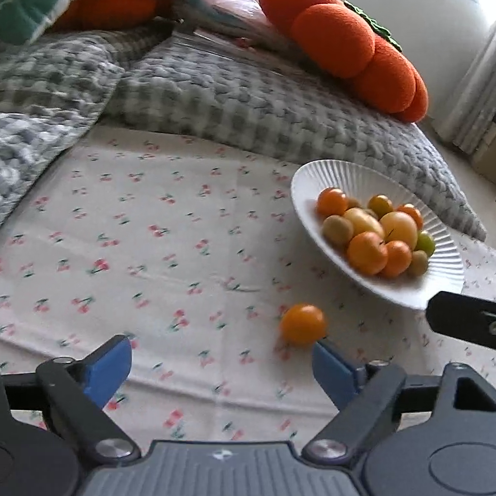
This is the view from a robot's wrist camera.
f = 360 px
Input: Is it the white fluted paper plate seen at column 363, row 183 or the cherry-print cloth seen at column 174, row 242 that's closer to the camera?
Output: cherry-print cloth
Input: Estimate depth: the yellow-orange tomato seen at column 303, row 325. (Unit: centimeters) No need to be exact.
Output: 26
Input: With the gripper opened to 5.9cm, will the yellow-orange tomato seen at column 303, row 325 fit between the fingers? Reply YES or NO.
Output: YES.
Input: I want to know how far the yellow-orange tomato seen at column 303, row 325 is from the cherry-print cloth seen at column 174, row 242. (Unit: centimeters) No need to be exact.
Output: 13
